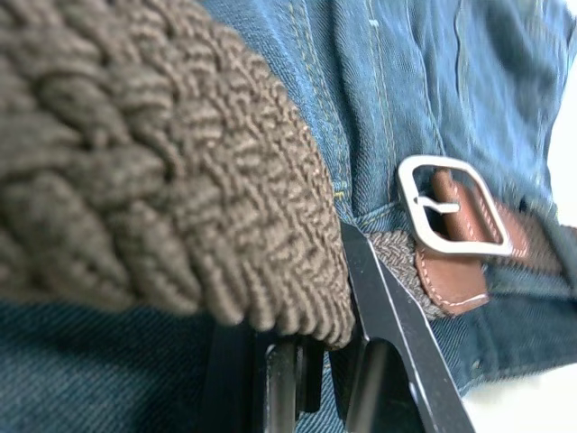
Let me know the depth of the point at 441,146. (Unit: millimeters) around 152 mm
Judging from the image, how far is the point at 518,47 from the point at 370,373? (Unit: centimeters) around 31.5 cm
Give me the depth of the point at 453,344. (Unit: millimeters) around 116 mm
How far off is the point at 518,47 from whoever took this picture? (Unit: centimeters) around 27.4 cm
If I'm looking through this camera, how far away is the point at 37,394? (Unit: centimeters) around 6.4 cm
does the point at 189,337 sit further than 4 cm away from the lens yes
